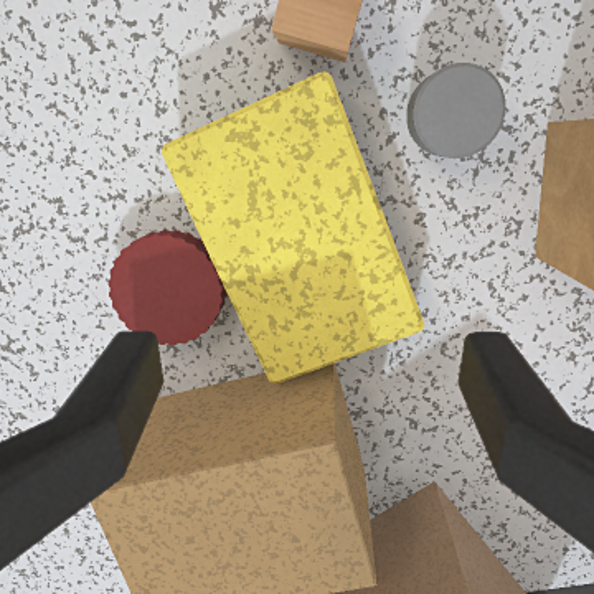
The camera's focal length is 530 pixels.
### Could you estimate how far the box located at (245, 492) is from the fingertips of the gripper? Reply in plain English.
About 9.4 centimeters from the box located at (245, 492).

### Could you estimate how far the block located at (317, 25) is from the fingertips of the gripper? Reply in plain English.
About 13.0 centimeters from the block located at (317, 25).

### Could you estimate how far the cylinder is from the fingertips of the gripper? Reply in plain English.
About 12.8 centimeters from the cylinder.

